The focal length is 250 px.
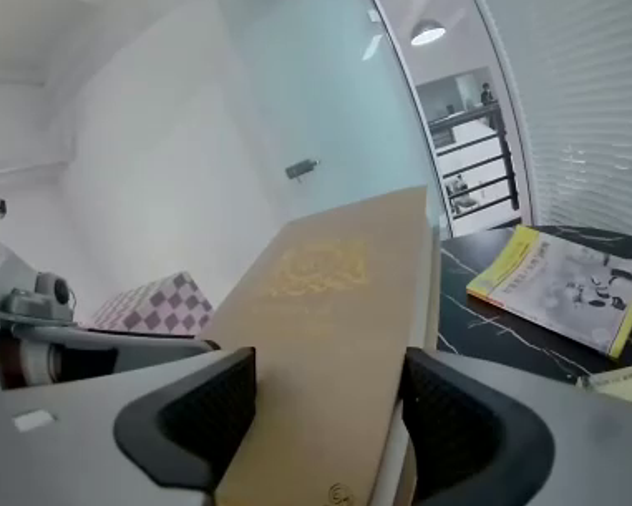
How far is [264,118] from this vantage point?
1403 millimetres

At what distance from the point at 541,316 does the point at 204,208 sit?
1839 millimetres

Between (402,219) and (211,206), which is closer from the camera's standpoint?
(402,219)

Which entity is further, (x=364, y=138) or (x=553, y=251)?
(x=364, y=138)

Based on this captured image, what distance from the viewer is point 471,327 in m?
0.337

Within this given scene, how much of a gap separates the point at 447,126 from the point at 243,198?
152.1cm

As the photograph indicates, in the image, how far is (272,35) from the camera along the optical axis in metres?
1.199

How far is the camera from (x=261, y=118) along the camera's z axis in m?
1.405

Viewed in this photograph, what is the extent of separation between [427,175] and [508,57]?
1035 millimetres

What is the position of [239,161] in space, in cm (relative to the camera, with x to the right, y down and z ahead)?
(-49.9, -58.1, 153.2)

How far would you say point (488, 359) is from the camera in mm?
278

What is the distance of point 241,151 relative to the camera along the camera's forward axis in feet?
4.938

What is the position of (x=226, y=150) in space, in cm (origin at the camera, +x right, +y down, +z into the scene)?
(-58.9, -65.7, 151.2)

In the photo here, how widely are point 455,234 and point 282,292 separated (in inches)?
68.56

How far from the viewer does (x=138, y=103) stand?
1.447m

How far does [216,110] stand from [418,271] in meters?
1.739

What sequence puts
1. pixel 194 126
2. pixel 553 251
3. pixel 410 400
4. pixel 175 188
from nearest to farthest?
pixel 410 400
pixel 553 251
pixel 194 126
pixel 175 188

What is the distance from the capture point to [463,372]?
2.50 inches

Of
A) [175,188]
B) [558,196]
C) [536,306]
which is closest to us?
[536,306]

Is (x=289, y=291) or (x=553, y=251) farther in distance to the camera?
(x=553, y=251)

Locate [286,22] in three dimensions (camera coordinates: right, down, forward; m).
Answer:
(-0.204, -1.374, 1.160)

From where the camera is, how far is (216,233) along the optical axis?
1.758 meters

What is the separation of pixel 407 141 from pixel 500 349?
55.28 inches
